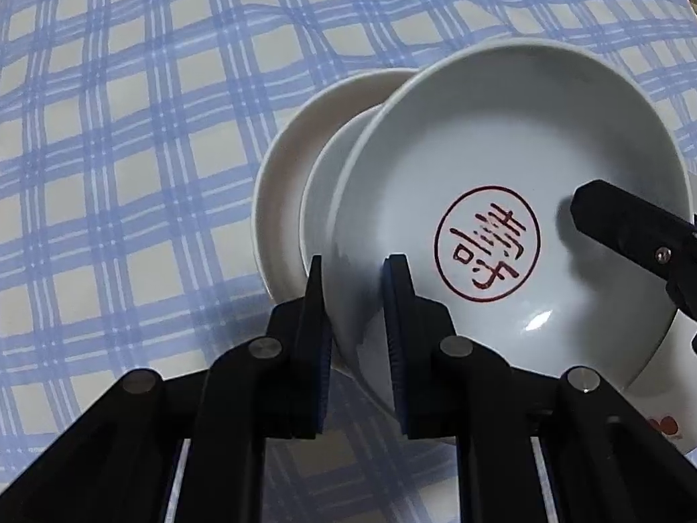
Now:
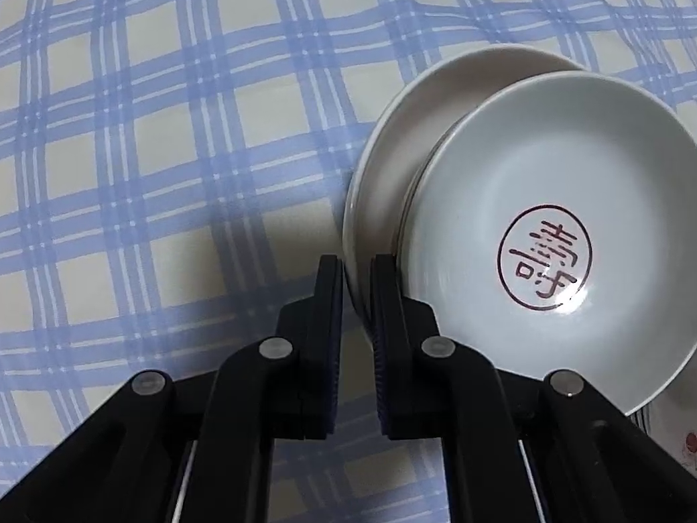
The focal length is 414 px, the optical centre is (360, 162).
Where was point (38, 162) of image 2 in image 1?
[38, 198]
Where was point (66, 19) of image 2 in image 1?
[59, 85]
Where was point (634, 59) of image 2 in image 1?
hidden
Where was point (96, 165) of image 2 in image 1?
[84, 198]
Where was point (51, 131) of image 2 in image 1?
[49, 173]
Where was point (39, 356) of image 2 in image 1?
[37, 353]
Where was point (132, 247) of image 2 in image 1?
[112, 261]
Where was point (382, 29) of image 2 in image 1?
[307, 78]
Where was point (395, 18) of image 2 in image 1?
[317, 67]
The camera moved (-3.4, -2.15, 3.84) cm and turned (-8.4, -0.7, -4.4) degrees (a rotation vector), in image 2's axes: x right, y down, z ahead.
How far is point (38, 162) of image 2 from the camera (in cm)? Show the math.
In image 1: (38, 198)
Lens distortion: too large to triangulate
Depth: about 15.3 cm
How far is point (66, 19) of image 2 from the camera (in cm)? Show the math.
In image 1: (59, 85)
Lens distortion: too large to triangulate
Depth: about 17.4 cm
